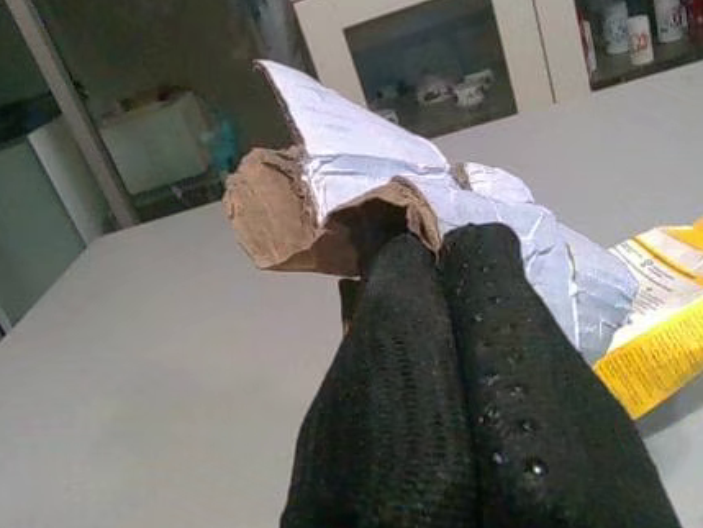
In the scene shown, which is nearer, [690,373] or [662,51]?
[690,373]

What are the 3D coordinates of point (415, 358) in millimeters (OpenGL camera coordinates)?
(6, -9, -67)

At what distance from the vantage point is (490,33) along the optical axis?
1038 mm

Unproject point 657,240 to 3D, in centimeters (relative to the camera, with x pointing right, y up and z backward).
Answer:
(14.7, 1.1, -31.3)

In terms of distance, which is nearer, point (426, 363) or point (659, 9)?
point (426, 363)

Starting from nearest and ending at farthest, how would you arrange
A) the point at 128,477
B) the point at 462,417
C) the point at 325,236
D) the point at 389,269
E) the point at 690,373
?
the point at 462,417
the point at 389,269
the point at 325,236
the point at 690,373
the point at 128,477

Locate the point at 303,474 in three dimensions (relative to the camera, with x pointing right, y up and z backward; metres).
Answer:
(-0.005, -0.020, -0.067)

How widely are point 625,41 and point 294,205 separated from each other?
112.7cm

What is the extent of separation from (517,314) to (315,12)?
102.5cm

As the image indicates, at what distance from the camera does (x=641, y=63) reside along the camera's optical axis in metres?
1.08

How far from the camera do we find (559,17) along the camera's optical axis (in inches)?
39.97

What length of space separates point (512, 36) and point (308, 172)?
1003 mm

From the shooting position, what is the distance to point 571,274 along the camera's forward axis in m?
0.13

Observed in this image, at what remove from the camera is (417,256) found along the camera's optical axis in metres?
0.09

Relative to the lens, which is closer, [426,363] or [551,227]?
[426,363]

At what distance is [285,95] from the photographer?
5.76 inches

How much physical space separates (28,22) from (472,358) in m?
1.60

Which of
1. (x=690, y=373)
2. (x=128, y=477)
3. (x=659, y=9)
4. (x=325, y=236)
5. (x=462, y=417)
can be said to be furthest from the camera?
(x=659, y=9)

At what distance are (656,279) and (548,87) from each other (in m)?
0.86

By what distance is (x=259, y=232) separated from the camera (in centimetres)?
13.6

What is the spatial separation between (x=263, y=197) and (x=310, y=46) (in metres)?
0.96

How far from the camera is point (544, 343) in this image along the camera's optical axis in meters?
0.07

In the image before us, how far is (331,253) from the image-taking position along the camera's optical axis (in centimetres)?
12.6
